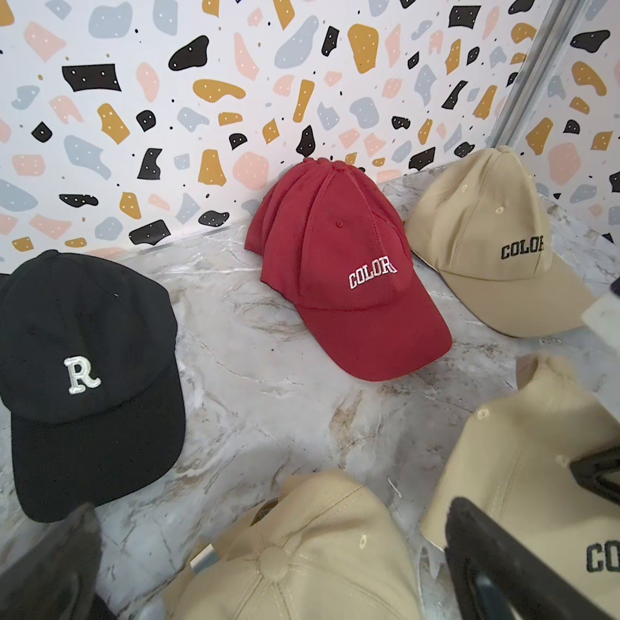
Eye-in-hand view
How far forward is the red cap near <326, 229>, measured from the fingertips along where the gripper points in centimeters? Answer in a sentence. Looking down the gripper's axis, the fingertips are behind the red cap near <326, 229> by 32.3cm.
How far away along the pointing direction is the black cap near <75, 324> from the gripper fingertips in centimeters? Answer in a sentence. Measured along the approach axis, the fingertips are short of the black cap near <75, 324> by 21.7cm.
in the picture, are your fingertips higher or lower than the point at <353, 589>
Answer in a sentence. In the picture, the fingertips appear higher than the point at <353, 589>.
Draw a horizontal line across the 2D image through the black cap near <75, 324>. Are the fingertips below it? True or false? True.
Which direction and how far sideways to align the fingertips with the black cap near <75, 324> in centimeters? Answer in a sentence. Lining my fingers up with the black cap near <75, 324> takes a sideways move of 17.7cm to the left.
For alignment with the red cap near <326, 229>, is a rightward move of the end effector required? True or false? True.
